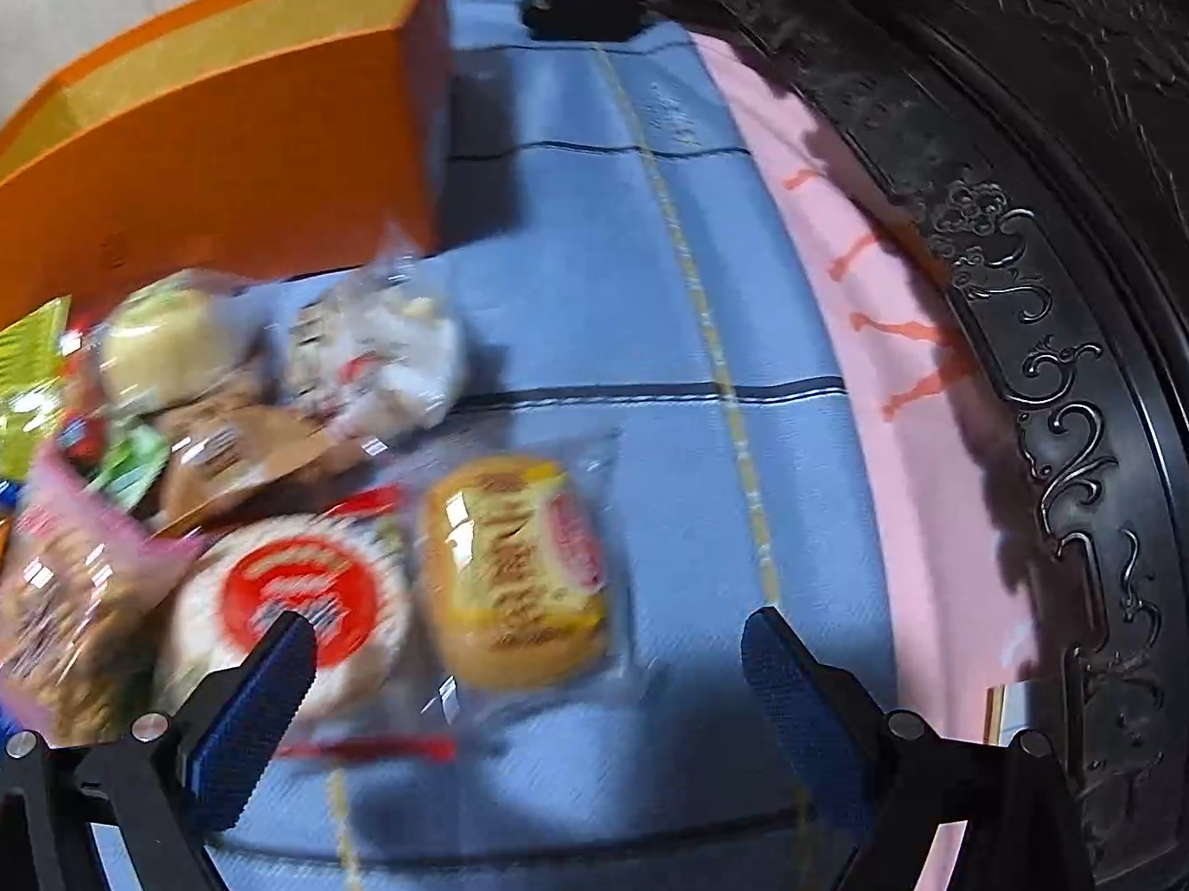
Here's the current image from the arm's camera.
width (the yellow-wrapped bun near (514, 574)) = 2.1 inches
